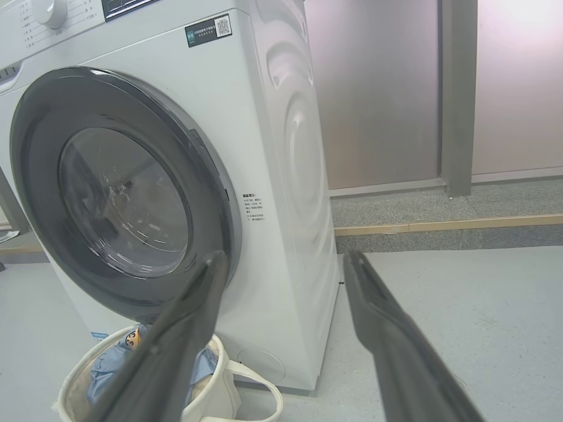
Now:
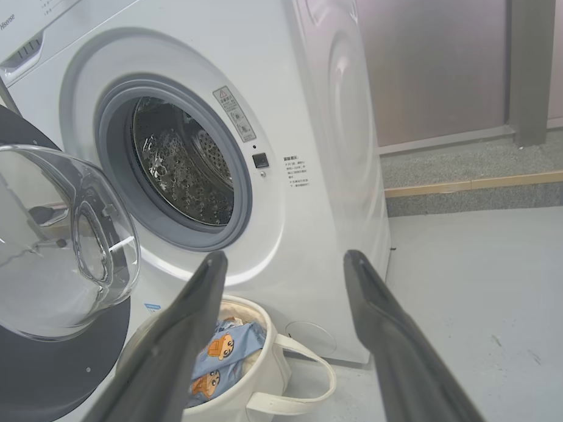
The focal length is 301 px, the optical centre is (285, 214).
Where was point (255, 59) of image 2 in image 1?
[223, 110]
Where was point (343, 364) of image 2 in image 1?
[291, 392]
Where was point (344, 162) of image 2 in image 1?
[296, 201]
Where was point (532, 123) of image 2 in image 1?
[459, 177]
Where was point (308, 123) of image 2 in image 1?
[265, 166]
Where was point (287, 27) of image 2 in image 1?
[252, 88]
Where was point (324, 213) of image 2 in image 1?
[277, 245]
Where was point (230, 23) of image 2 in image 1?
[204, 79]
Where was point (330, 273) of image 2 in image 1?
[281, 301]
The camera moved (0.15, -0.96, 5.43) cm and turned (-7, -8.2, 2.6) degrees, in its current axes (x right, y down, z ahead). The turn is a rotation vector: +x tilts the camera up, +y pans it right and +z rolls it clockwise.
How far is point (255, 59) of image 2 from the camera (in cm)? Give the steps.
Match in image 1: (223, 110)
Lens distortion: small
Without the rotation = (223, 110) rotated by (7, 8.2, -2.6) degrees = (259, 72)
Shift in y = 72 - 59 = 13 px
Pixels from centre = 72 - 214 = -142 px
Depth = (focal length * move down - pixels from centre * move ahead) / shift = (301 * (-0.96) - (-142) * 5.43) / 13 = (-288.96 - (-771.06)) / 13 = 482.1 / 13 = 37.1 cm
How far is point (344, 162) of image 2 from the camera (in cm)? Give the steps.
Match in image 1: (296, 201)
Lens distortion: small
Without the rotation = (296, 201) rotated by (7, 8.2, -2.6) degrees = (339, 162)
Shift in x = 339 - 344 = -5 px, too small to triangulate
Depth: about 51.9 cm
